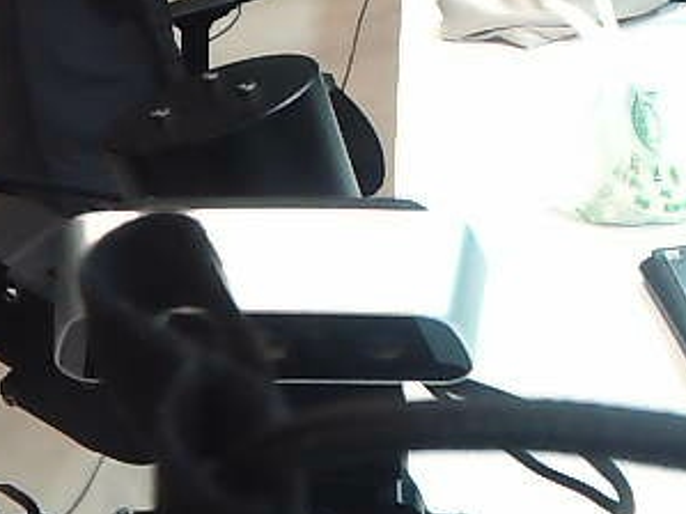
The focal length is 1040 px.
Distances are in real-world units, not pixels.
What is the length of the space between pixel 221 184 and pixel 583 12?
0.716m

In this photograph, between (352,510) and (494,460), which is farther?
(494,460)

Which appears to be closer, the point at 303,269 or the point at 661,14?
the point at 303,269

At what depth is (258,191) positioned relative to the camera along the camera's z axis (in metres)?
0.252

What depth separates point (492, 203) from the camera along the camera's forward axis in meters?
0.975

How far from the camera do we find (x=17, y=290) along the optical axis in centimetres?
33.2

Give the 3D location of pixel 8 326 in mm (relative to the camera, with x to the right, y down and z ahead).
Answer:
(-112, 23, 346)

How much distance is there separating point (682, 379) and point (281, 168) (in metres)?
0.552

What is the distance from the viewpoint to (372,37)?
3.319 m

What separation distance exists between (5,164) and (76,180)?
0.430 ft

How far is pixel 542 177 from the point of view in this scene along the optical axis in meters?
1.000

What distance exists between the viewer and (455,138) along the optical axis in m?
1.096

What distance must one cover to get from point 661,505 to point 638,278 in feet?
0.791

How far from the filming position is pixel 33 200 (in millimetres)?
355

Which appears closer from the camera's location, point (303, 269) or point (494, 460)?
point (303, 269)

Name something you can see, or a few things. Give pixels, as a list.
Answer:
- black cable [599,441]

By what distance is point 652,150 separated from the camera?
2.872ft

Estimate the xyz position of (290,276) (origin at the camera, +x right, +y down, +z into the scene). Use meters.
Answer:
(-0.010, 0.004, 0.192)
